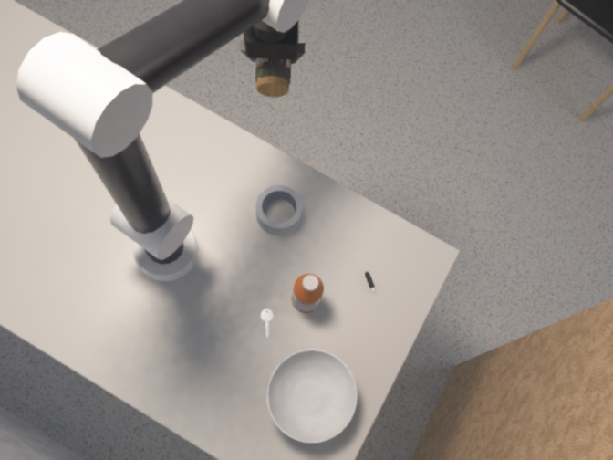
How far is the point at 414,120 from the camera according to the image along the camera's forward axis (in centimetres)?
250.7

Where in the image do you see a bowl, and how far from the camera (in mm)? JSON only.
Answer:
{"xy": [311, 395], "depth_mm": 1198}

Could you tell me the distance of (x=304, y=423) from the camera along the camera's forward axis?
46.16 inches

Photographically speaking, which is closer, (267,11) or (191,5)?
(191,5)

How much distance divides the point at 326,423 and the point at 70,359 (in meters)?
0.527

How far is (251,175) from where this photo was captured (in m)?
1.363

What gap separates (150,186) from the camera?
918 mm

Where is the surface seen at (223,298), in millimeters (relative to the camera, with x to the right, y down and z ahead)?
(-177, 147, 1258)

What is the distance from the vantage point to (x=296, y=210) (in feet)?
4.314

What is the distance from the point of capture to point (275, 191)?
1303mm

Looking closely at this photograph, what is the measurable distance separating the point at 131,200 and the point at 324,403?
0.574m

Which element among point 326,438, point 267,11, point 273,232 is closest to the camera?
point 267,11

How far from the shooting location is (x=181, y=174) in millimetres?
1351

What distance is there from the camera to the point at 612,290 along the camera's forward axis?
2.304m

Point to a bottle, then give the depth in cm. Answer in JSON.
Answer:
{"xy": [306, 293], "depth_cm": 115.5}

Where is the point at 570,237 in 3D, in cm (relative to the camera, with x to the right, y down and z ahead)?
(108.2, 3.2, 237.1)

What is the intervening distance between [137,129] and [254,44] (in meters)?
0.380

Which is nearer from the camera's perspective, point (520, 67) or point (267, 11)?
point (267, 11)

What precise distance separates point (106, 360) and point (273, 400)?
34.6 centimetres
